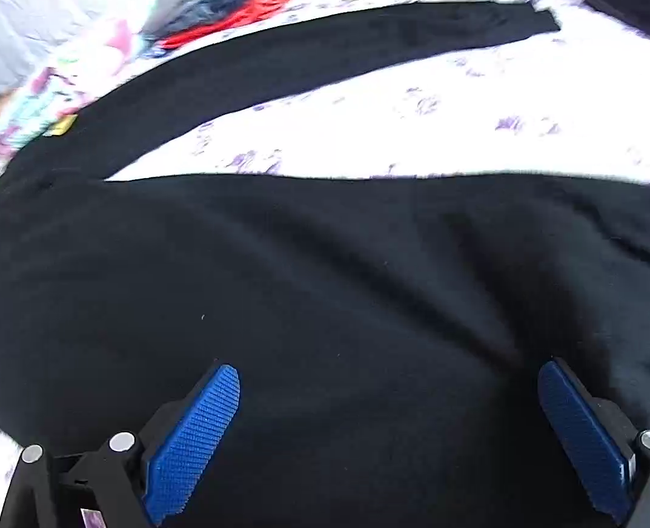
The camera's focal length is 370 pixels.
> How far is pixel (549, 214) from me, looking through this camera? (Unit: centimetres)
12.6 centimetres.
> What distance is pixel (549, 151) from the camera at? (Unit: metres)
0.159 metres, roughly.
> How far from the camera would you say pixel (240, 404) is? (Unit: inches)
The camera is 4.8 inches from pixel (240, 404).
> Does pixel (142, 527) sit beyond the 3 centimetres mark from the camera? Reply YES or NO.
YES
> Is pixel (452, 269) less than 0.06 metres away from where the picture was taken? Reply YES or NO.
NO
